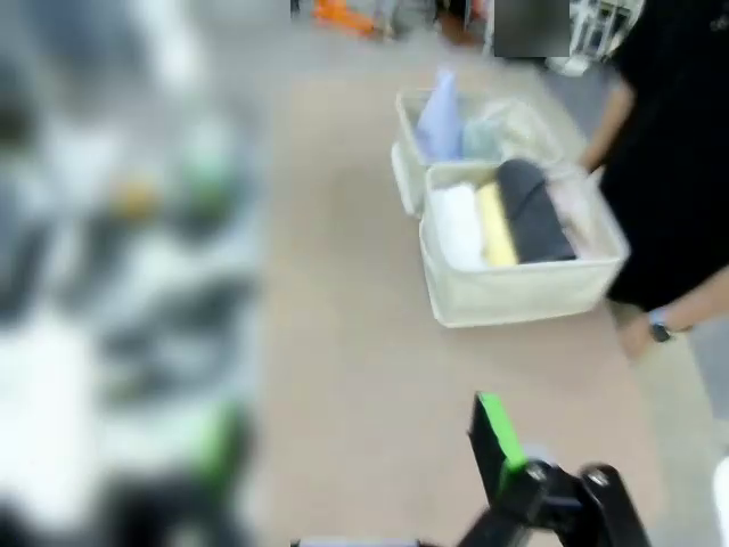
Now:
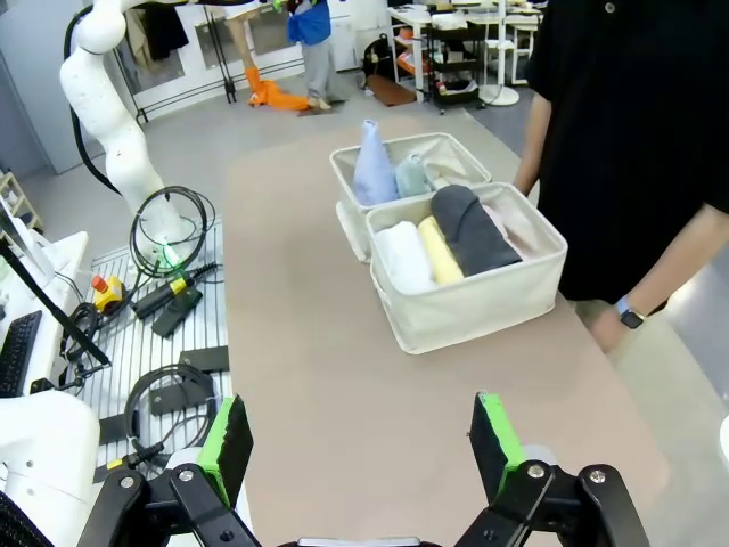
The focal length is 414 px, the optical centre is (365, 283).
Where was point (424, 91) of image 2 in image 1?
[493, 37]
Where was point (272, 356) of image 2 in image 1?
[302, 297]
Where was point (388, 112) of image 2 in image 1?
[454, 51]
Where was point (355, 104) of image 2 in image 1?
[422, 36]
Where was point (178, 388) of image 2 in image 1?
[197, 308]
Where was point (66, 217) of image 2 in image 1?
[106, 106]
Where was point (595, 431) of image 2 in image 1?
[604, 445]
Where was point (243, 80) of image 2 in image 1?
out of view
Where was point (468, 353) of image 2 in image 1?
[501, 336]
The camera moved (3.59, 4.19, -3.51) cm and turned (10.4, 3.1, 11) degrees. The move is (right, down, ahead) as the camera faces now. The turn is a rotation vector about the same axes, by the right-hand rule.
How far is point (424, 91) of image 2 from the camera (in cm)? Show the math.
In image 1: (493, 37)
Lens distortion: too large to triangulate
Estimated depth ≈ 320.4 cm
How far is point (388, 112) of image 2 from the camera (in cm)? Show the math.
In image 1: (454, 51)
Lens distortion: too large to triangulate
Estimated depth ≈ 316.9 cm
